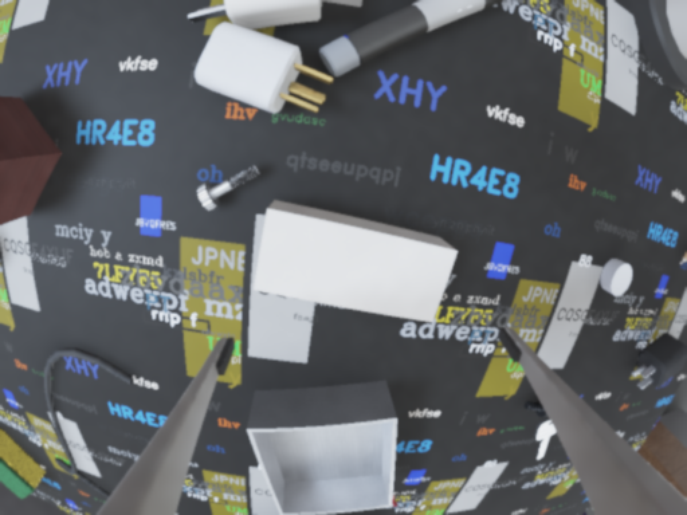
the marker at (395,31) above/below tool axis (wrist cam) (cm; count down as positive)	-11
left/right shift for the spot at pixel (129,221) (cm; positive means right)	-11
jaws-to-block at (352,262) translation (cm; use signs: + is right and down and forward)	(-1, -2, +3)
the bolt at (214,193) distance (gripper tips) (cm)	9
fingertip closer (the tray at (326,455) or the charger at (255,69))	charger
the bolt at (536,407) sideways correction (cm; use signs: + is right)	+13
